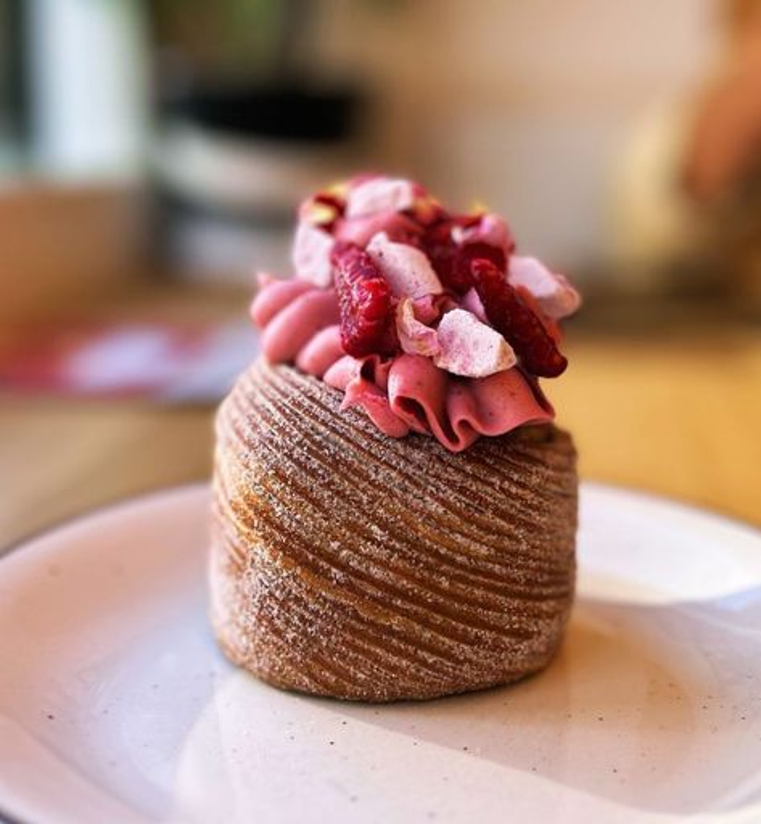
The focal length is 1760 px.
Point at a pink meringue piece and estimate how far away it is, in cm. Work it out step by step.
Position in the image: (470, 346)
Edges: (436, 330), (512, 366)
Size in pixels = sqrt((512 - 436)^2 + (366 - 330)^2) = 84 px
True size ≈ 1.5 cm
Distance = focal length * true size / size in pixels = 1760 * 1.5 / 84 = 31.4 cm
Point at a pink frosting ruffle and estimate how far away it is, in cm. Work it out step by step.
Position in the image: (393, 379)
Edges: (251, 314), (547, 420)
Size in pixels = sqrt((547 - 251)^2 + (420 - 314)^2) = 314 px
True size ≈ 5.8 cm
Distance = focal length * true size / size in pixels = 1760 * 5.8 / 314 = 32.5 cm
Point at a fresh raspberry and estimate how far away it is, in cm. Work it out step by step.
Position in the image: (517, 321)
Edges: (473, 259), (555, 377)
Size in pixels = sqrt((555 - 473)^2 + (377 - 259)^2) = 144 px
True size ≈ 2.7 cm
Distance = focal length * true size / size in pixels = 1760 * 2.7 / 144 = 33.0 cm
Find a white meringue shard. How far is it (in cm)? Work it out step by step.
Position in the image: (404, 267)
Edges: (370, 240), (440, 293)
Size in pixels = sqrt((440 - 370)^2 + (293 - 240)^2) = 88 px
True size ≈ 1.7 cm
Distance = focal length * true size / size in pixels = 1760 * 1.7 / 88 = 34.0 cm
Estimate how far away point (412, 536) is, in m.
0.323
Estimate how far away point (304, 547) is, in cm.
32.7
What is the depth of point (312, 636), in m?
0.330
